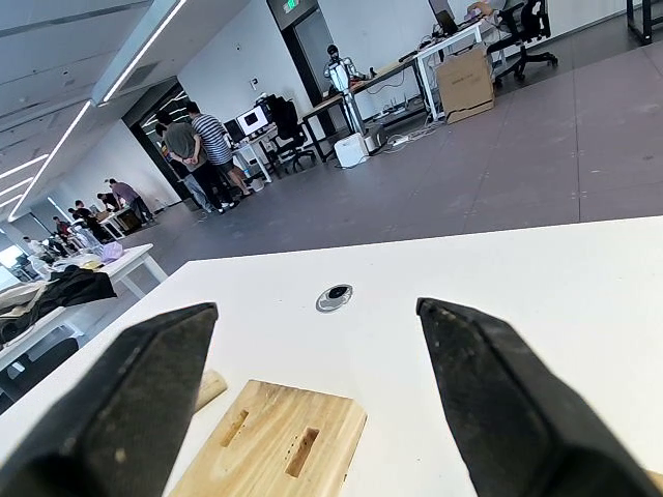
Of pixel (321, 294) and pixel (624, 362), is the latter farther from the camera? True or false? False.
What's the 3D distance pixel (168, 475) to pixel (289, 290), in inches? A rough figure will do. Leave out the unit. 18
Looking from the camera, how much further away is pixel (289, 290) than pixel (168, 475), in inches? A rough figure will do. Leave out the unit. 18
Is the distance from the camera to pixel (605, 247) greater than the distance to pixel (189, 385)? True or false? True.
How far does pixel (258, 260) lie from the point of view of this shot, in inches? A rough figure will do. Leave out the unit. 27
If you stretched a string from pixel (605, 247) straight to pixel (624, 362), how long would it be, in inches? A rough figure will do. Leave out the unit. 5
